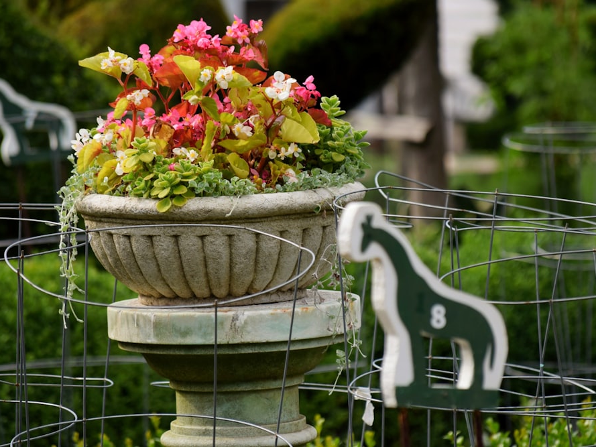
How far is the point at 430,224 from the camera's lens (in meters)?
19.4

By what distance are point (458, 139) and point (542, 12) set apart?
2329cm

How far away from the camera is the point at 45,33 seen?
14.2 meters

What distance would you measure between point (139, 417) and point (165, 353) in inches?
161

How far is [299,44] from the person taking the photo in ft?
52.9

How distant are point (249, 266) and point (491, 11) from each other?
46687 millimetres

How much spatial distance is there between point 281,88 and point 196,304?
70cm

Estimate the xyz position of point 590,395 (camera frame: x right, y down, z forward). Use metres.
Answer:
(1.52, 0.89, 9.65)

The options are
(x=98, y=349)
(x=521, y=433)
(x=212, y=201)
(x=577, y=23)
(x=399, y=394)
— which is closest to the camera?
(x=399, y=394)

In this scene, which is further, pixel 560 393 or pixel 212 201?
pixel 560 393

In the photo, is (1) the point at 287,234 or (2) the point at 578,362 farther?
(2) the point at 578,362

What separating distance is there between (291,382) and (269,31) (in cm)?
1134

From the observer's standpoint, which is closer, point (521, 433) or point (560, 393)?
point (521, 433)

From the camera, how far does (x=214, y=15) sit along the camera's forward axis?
54.2 feet

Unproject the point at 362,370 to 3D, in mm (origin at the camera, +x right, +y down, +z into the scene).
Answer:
(343, 785, 9873)

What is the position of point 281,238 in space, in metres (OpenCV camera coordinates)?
(-0.04, 0.04, 5.18)

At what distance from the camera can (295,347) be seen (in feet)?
18.2

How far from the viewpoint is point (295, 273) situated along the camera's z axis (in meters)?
5.68

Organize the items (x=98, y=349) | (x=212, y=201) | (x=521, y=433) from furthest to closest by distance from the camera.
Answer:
(x=98, y=349)
(x=521, y=433)
(x=212, y=201)

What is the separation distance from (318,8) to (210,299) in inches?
444

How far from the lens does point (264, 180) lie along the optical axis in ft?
18.5

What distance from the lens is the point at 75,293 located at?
1023cm

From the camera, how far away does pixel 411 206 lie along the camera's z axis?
625 inches
